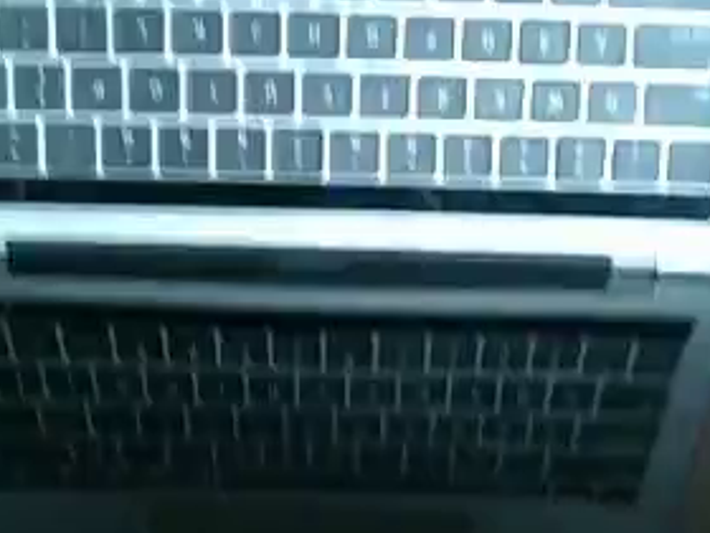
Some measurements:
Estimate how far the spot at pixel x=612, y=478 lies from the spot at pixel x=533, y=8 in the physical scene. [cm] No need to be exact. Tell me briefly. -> Roughly 18 cm in a straight line.
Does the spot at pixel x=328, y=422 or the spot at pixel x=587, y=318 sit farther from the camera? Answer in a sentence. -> The farther one is the spot at pixel x=587, y=318.
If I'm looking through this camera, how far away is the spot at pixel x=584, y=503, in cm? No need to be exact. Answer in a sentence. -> Its depth is about 19 cm.
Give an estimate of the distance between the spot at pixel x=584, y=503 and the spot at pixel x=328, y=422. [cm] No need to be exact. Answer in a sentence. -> The distance is about 7 cm.
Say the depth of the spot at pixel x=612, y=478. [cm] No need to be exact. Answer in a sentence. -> The camera is 20 cm from the spot at pixel x=612, y=478.
